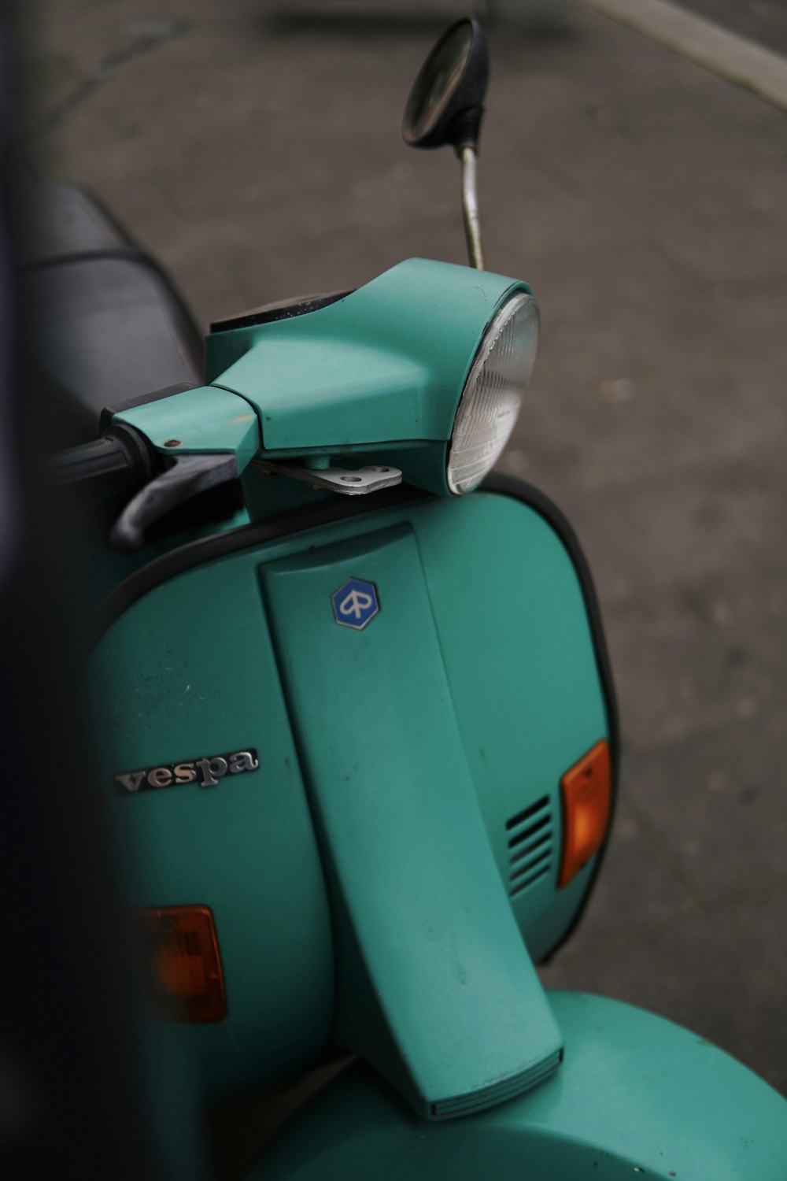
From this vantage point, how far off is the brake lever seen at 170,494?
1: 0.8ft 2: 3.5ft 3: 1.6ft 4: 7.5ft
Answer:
2
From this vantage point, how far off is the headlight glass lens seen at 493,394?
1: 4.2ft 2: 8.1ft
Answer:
1
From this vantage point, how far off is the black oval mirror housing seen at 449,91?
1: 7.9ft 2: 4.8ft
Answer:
2
